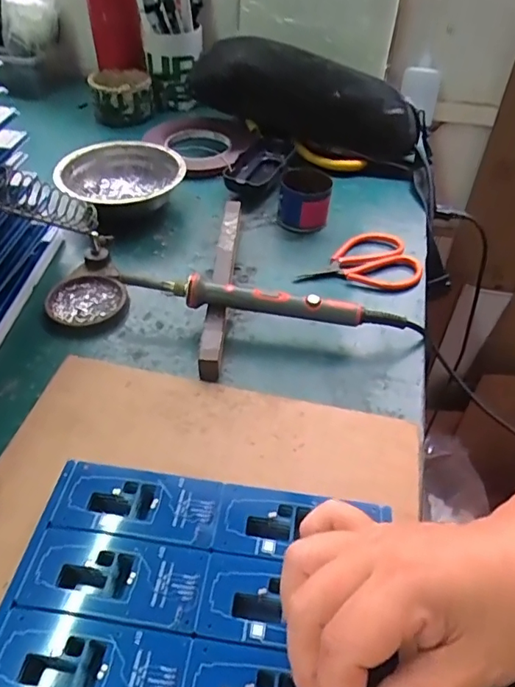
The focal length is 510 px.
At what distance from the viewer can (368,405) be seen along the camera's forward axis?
372 mm

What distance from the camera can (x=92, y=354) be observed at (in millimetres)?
396

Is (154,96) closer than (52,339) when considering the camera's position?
No

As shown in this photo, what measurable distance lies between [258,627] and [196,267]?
312 millimetres

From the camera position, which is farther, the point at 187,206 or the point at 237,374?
the point at 187,206

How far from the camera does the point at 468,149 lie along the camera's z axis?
0.705 metres

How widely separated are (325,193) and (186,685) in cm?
41.2

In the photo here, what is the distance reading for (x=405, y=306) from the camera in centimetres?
45.3

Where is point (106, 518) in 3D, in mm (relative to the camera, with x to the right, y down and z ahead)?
(-84, 97, 282)

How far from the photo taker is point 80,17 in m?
0.728

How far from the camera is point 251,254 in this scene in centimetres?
49.0

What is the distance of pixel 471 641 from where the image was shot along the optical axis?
183 mm

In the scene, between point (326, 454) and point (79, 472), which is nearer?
point (79, 472)

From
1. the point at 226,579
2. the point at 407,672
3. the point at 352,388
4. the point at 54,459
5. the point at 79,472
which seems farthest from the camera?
the point at 352,388

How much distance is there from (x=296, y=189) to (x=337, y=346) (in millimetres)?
168

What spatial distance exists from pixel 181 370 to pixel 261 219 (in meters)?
0.215

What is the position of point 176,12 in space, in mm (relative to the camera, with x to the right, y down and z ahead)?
(-99, -405, 622)

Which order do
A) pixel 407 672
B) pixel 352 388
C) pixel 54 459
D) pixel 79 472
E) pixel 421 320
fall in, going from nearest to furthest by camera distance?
1. pixel 407 672
2. pixel 79 472
3. pixel 54 459
4. pixel 352 388
5. pixel 421 320

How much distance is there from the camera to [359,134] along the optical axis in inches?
23.32

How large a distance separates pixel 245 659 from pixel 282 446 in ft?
0.440

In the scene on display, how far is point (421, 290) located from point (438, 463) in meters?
0.541

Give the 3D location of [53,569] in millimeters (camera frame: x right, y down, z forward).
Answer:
(-105, 116, 262)

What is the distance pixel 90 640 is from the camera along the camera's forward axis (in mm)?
241
